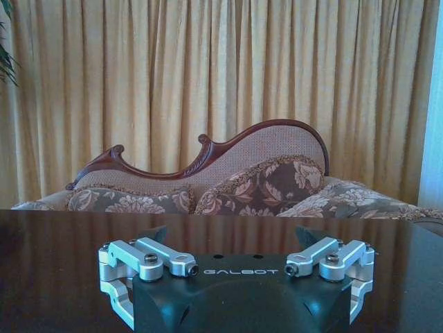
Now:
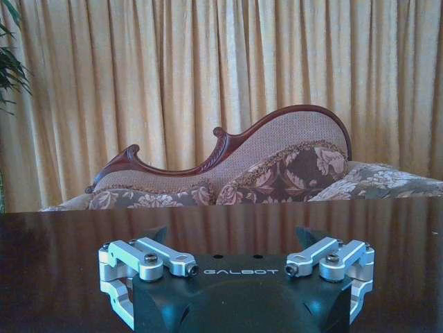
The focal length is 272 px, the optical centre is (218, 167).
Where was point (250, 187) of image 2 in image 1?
[230, 195]
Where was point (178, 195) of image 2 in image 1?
[160, 198]
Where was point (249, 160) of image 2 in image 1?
[231, 169]
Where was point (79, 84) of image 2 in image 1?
[67, 79]
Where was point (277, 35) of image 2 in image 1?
[267, 49]
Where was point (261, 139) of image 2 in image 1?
[244, 149]
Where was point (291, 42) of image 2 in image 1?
[279, 58]
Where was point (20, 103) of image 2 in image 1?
[4, 93]
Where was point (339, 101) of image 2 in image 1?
[321, 118]
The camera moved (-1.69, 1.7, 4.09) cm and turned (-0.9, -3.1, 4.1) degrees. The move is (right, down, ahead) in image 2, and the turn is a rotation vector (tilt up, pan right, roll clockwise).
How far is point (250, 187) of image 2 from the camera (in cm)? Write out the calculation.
Same point in image 1: (230, 195)
Lens distortion: small
Without the rotation = (230, 195) rotated by (0.9, 3.1, -4.1) degrees = (247, 189)
Parallax in x = 247 - 250 = -3 px, too small to triangulate
Depth ~ 144.5 cm
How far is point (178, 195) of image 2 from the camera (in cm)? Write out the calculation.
Same point in image 1: (160, 198)
Lens distortion: small
Without the rotation = (160, 198) rotated by (0.9, 3.1, -4.1) degrees = (177, 197)
Parallax in y = 197 - 195 = 2 px, too small to triangulate
Depth ~ 153.8 cm
